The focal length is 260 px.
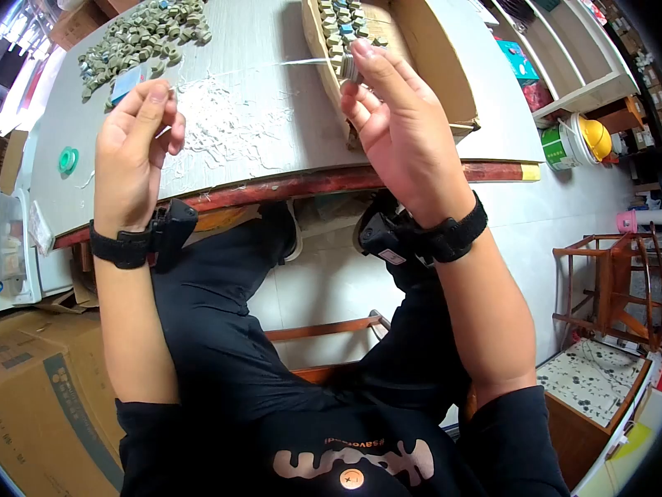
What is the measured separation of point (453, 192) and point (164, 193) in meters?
0.365

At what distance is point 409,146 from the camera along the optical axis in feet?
0.508

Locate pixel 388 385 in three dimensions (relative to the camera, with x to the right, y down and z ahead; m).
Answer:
(0.083, 0.192, 0.316)

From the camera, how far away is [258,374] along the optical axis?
309mm

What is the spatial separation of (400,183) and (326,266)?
809 millimetres

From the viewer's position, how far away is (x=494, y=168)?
0.383 meters

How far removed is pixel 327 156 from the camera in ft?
1.113

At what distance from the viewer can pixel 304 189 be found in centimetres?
35.5

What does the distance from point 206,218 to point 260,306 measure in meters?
0.360

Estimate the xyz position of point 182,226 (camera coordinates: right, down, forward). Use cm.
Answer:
(-13.9, -2.1, 21.0)

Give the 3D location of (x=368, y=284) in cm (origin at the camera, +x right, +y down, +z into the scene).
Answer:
(14.7, 13.8, 98.6)

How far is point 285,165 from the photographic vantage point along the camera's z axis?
1.074 feet

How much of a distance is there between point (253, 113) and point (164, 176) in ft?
0.535

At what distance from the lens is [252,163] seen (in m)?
0.322

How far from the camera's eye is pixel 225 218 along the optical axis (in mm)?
816

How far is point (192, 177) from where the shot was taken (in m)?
0.315

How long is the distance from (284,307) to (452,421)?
741 mm

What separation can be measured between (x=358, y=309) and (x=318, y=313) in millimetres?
158
